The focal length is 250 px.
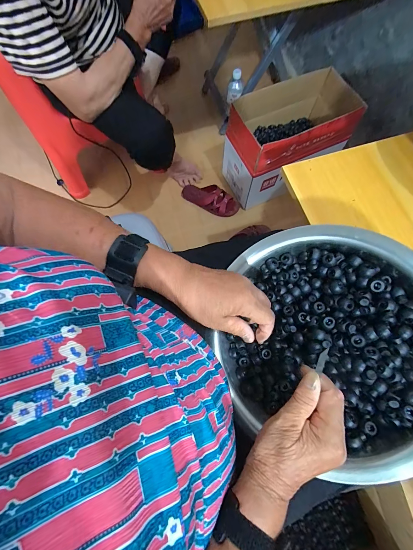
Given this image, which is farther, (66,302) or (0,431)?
(66,302)

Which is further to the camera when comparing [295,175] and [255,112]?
[255,112]

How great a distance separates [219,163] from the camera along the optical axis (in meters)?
1.039

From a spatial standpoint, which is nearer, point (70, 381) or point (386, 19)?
point (70, 381)

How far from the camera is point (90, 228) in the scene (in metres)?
0.274

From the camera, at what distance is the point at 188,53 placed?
1230mm

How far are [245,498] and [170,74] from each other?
157.0 centimetres

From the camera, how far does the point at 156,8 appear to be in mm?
538

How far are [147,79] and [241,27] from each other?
488mm

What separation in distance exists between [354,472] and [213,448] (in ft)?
0.547

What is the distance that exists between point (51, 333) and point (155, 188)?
3.139 ft

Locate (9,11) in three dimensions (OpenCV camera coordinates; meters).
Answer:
(-0.329, -0.440, 0.414)

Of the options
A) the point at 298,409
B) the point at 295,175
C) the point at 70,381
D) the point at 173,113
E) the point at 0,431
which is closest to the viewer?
the point at 0,431

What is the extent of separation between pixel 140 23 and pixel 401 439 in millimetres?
852

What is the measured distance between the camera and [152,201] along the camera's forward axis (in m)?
1.015

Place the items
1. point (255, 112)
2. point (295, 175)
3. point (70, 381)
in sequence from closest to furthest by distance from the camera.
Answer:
point (70, 381), point (295, 175), point (255, 112)

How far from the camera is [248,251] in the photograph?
359 millimetres

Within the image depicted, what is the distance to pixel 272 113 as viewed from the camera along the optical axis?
2.920 ft

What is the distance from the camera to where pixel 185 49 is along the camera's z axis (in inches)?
48.05

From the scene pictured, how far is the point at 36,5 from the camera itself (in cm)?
43.6

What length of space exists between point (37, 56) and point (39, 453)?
0.650m

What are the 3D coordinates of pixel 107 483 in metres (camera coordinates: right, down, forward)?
(-0.055, 0.116, 0.138)

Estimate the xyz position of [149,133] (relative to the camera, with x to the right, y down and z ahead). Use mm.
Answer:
(-139, -345, 603)
